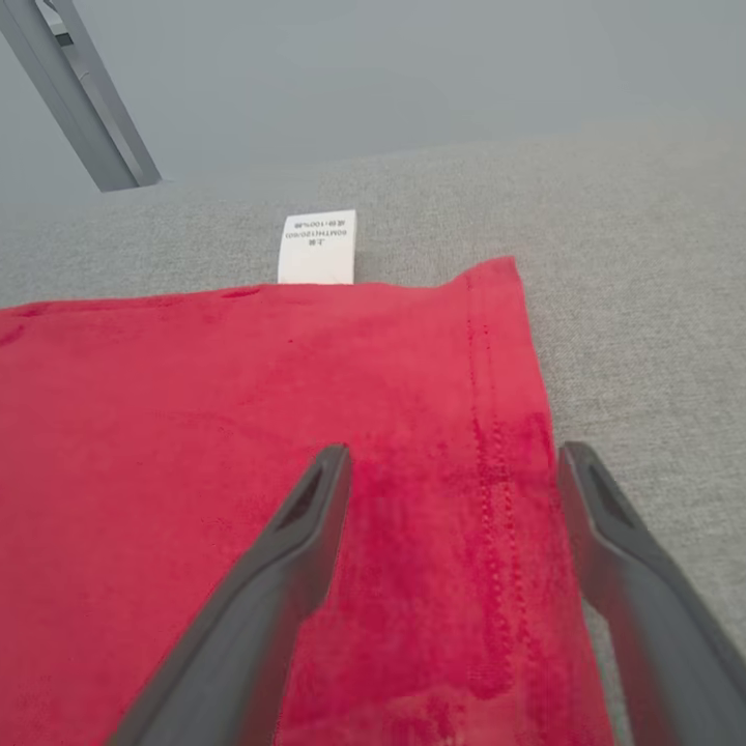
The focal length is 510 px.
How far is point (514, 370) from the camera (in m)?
0.141
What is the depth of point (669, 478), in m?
0.125
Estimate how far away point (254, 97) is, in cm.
51.1
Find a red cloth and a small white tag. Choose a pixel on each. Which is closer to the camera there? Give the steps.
Red cloth: pixel (50, 452), depth ~ 13.9 cm
Small white tag: pixel (317, 250), depth ~ 17.4 cm
Compare the depths: 13.9 < 17.4
Closer to the camera: red cloth
